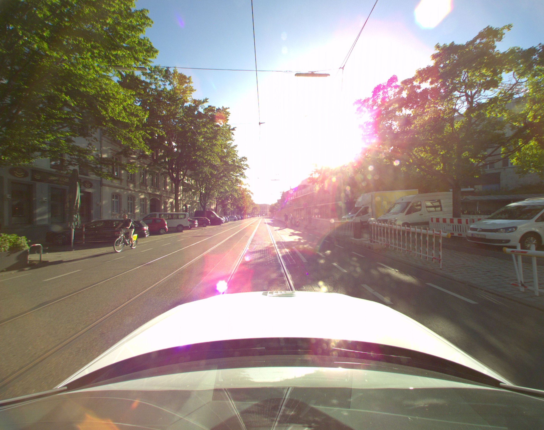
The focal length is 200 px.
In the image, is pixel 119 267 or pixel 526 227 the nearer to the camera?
pixel 119 267

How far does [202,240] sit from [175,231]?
9.76m

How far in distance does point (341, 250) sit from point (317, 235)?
20.7 feet

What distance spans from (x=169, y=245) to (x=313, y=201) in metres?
37.5

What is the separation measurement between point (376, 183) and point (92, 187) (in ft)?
90.5

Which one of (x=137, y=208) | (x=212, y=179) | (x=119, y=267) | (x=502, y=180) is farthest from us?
(x=502, y=180)

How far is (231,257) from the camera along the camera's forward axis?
7534 mm

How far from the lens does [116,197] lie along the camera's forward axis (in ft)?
67.1

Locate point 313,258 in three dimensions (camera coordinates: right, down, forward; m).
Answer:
(1.33, 1.57, 7.18)

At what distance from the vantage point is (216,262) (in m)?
6.64

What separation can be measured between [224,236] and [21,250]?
372 inches

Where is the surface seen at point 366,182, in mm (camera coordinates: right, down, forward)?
(10654, -3600, 23808)

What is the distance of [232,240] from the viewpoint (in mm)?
12536

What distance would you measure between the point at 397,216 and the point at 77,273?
15.1 metres

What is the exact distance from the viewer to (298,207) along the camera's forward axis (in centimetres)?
5792

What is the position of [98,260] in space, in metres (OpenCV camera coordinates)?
(-6.53, 1.71, 7.49)

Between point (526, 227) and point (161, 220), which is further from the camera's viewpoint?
point (161, 220)

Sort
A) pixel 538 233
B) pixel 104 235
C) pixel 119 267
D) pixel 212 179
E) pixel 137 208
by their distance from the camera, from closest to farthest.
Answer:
pixel 119 267 → pixel 538 233 → pixel 104 235 → pixel 137 208 → pixel 212 179

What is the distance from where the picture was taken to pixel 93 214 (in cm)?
1728

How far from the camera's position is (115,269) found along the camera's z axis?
605 cm

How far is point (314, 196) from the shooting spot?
44.9 meters

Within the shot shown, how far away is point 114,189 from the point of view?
782 inches

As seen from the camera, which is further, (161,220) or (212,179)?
(212,179)
